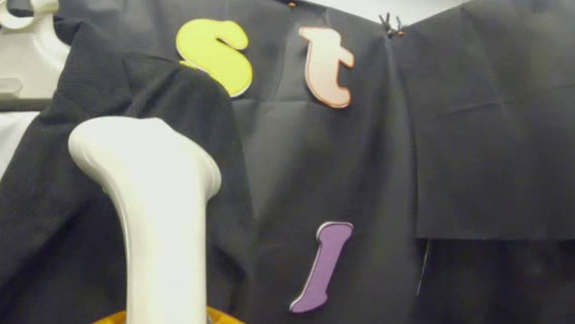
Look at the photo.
(1) Give the depth of the hanging dark jacket near [22, 237] relative to the camera. In meters, please. Answer in JSON.
Solution: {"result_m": 0.140}
(2) Quick one: depth of the cream garment steamer near [154, 257] (meters)? Answer in JSON.
Solution: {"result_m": 0.101}
(3) distance from the hanging dark jacket near [22, 237] to the cream garment steamer near [154, 257] (meters)? Answer in JSON.
Solution: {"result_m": 0.117}
(4) What's the camera depth reading for the surface at [390, 207] (meters)? Answer in JSON.
Solution: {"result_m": 0.942}
(5) Give me the range from the camera to the surface at [231, 46]. In meters, please. Answer in JSON.
Solution: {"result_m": 0.756}
(6) Checking: how far is the surface at [179, 297] from the surface at [389, 189] (meters)? Answer in JSON.
Solution: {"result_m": 0.924}
(7) Which is closer: the surface at [253, 152], the surface at [179, 297]? Answer in JSON.
Solution: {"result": "surface at [179, 297]"}
(8) Can you tell if the surface at [353, 136] is closer to the camera than the surface at [247, 147]? Answer in JSON.
Solution: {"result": false}
